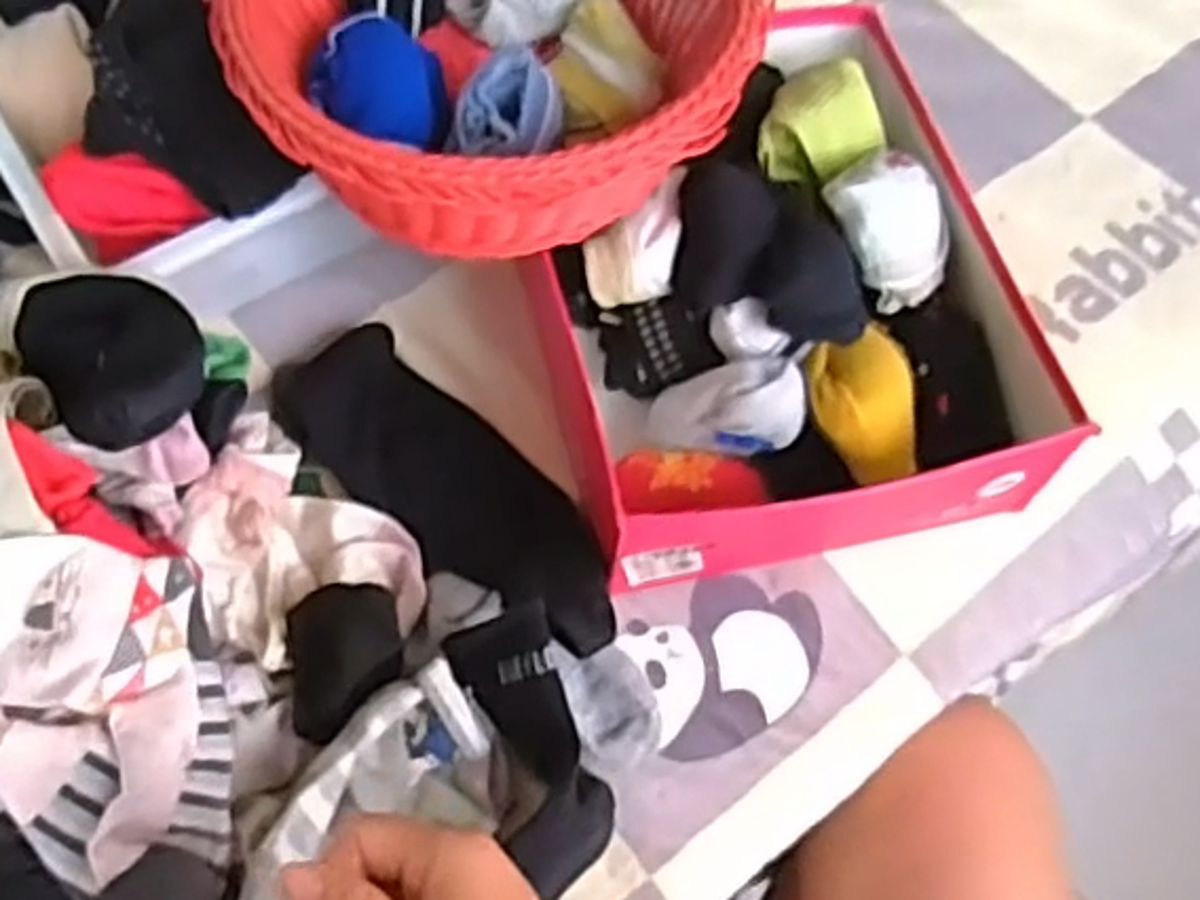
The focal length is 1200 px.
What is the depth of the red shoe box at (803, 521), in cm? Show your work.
Edge pixels: (776, 14), (1032, 500)
Physical size ≈ 31.7 cm
Apparent size = √((1032 - 776)² + (500 - 14)²) = 549 px
Distance = focal length × physical size / apparent size = 1200 × 31.7 / 549 = 69.3 cm
